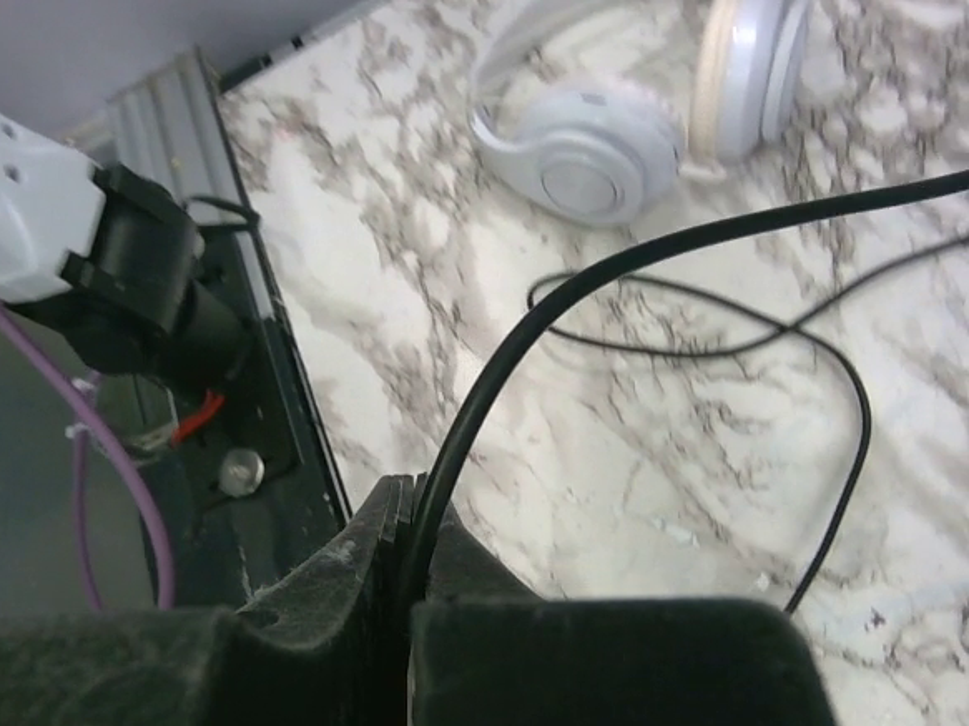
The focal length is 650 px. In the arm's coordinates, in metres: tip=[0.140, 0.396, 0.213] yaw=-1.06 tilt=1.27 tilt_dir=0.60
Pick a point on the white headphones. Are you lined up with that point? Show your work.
White headphones: at (594, 153)
Where the gripper would land if lowered vertically: (544, 584)
Offset right in the image ≈ 0.050 m
Offset up in the image ≈ 0.197 m
Image right, in the arm's axes = (cos(yaw), sin(yaw)) = (cos(-1.06), sin(-1.06)) = (0.489, -0.872)
Image up, in the arm's axes = (-sin(yaw), cos(yaw)) = (0.872, 0.489)
Move = offset right × image right + offset up × image up = 0.050 × (0.489, -0.872) + 0.197 × (0.872, 0.489) = (0.196, 0.053) m
Target = tip + move = (0.140, 0.396) + (0.196, 0.053) = (0.336, 0.449) m
Distance to move = √(0.196² + 0.053²) = 0.203 m
Lined up (within 0.02 m)? 0.203 ≥ 0.02, so no
